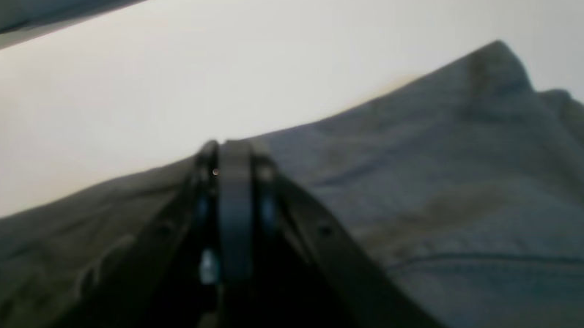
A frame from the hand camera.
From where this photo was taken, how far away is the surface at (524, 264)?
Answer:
About 13.9 centimetres.
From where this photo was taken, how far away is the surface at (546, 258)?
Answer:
About 13.9 centimetres.
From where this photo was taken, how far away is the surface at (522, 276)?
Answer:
About 13.7 centimetres.
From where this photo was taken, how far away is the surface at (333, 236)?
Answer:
About 8.1 centimetres.
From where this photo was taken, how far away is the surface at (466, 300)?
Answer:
About 13.5 centimetres.
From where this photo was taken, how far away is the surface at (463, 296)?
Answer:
About 13.6 centimetres.
